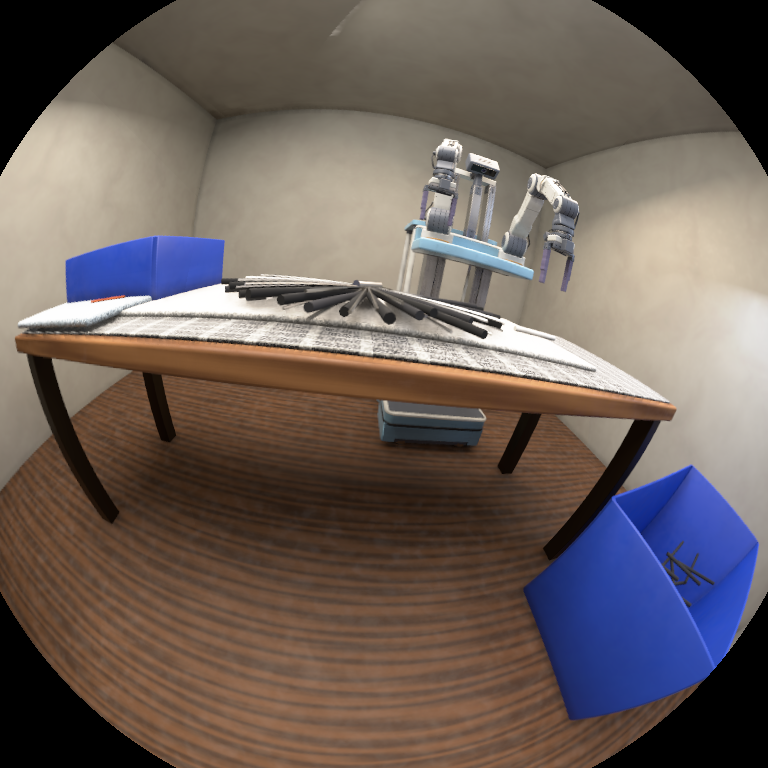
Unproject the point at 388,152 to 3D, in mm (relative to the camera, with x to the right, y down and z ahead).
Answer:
(43, -2206, 1825)

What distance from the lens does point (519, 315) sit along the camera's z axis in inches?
104.39

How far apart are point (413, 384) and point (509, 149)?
316.4 cm

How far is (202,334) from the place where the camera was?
30.2 cm

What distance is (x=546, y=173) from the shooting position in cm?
188.5

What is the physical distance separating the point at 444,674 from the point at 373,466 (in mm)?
929

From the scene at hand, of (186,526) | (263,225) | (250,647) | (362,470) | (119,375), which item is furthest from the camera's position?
(263,225)

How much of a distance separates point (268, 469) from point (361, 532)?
0.496 meters

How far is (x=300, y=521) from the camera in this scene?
84.3 centimetres

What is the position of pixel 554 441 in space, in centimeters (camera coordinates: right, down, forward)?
(123.7, 41.7, 160.3)

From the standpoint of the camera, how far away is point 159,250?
40.1 centimetres

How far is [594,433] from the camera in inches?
59.98

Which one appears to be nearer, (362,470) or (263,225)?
(362,470)

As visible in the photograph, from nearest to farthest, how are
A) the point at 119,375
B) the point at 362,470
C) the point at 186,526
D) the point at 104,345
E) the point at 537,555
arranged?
the point at 104,345
the point at 186,526
the point at 537,555
the point at 362,470
the point at 119,375

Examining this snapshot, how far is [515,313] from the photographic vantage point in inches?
103.89

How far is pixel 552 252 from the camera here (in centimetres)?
204.6

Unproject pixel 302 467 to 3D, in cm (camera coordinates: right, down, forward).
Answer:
(-36.5, 37.4, 110.1)

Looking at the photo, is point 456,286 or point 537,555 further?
point 456,286

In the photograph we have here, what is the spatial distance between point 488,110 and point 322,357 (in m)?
2.639

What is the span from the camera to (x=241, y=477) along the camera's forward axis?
0.960 meters

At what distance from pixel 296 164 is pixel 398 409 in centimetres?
245.5

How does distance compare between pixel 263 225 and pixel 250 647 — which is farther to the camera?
pixel 263 225

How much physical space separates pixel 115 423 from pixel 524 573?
217.4 centimetres
